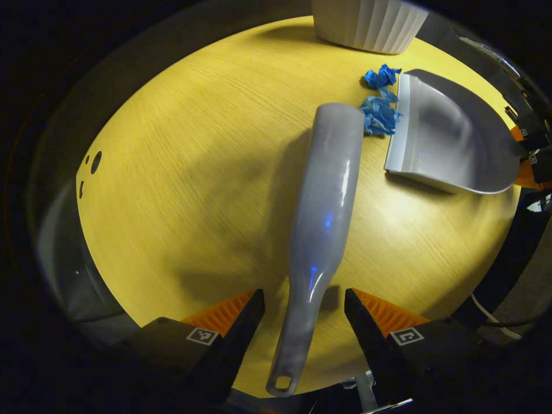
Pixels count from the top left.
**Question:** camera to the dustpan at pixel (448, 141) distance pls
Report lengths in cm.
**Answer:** The camera is 14 centimetres from the dustpan at pixel (448, 141).

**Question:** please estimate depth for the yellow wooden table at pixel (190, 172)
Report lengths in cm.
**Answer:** I'd estimate 17 centimetres.

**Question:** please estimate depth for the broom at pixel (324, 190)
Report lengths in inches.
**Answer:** The broom at pixel (324, 190) sits about 4 inches away.

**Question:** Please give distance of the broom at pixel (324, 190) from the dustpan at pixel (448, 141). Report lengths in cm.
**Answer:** They're about 21 centimetres apart.

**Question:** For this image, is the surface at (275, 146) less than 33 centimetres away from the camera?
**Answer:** yes

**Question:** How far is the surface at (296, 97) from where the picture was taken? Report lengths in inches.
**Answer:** It's about 7 inches away.

